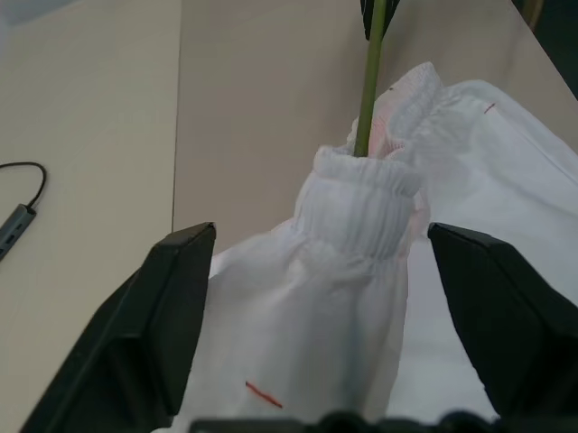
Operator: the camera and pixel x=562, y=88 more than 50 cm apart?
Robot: no
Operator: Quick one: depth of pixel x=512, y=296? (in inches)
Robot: 2.7 in
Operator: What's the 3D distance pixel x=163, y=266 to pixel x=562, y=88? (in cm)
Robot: 34.0 cm
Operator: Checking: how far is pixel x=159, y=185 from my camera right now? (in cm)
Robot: 37.4 cm
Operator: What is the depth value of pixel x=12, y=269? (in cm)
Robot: 40.0 cm
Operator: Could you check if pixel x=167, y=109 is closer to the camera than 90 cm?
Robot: yes
